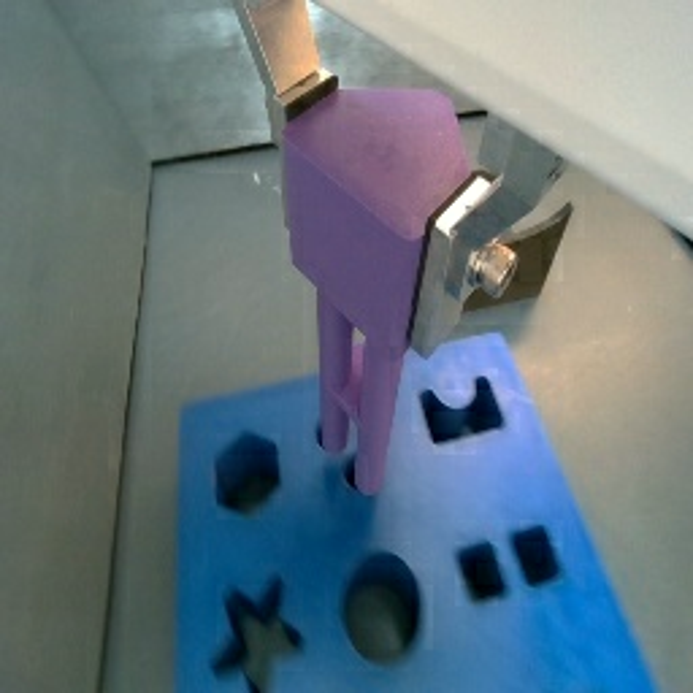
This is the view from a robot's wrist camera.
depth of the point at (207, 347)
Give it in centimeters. about 36.5 centimeters
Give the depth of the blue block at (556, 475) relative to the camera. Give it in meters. about 0.252 meters
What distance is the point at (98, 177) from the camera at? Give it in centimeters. about 41.1 centimeters
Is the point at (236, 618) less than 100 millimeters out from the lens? no
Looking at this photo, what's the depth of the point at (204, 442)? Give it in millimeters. about 267 millimeters
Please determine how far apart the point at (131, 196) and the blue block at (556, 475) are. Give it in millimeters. about 436 millimeters
